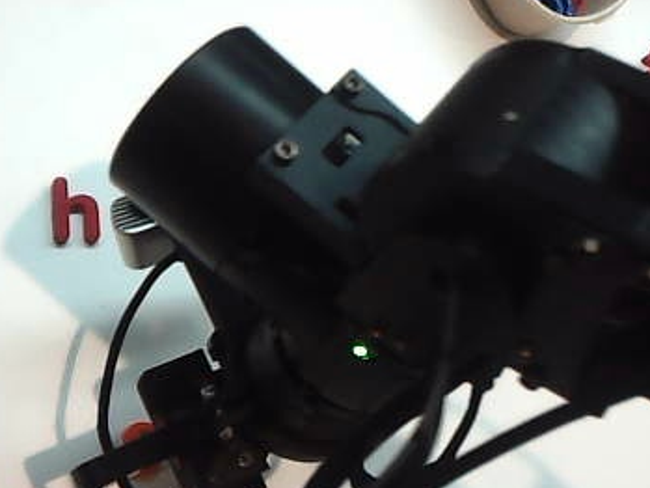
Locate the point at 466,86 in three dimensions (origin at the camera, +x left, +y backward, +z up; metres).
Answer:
(-0.030, -0.177, 0.033)

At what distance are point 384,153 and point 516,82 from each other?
0.053 m

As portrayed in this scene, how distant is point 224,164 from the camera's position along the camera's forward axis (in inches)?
8.48

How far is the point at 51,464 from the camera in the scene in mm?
379

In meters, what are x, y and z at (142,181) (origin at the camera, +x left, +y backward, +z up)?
(0.048, -0.225, 0.016)

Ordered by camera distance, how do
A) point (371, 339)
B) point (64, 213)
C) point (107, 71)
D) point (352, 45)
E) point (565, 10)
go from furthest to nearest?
point (565, 10) → point (352, 45) → point (107, 71) → point (64, 213) → point (371, 339)

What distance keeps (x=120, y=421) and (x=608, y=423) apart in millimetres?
285

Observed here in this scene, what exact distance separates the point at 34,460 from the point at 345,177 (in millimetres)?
241

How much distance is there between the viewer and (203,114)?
215 millimetres

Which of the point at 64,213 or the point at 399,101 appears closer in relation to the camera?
the point at 64,213

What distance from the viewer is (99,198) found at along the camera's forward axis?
0.423 m

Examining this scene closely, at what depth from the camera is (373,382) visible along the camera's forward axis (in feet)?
0.778

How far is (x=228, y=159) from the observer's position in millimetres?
215

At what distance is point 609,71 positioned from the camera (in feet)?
0.546

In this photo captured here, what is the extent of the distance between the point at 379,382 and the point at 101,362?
0.663ft

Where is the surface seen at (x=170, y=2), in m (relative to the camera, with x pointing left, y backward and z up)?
(0.085, -0.472, 0.133)

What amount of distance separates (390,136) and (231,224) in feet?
0.153

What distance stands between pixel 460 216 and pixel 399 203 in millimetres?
14

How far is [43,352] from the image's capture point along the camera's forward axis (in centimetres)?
39.1

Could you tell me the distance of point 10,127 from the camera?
1.367 ft

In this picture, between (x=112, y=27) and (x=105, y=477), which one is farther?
(x=112, y=27)

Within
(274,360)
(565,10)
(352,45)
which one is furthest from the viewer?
(565,10)

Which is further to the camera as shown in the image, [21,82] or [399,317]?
[21,82]
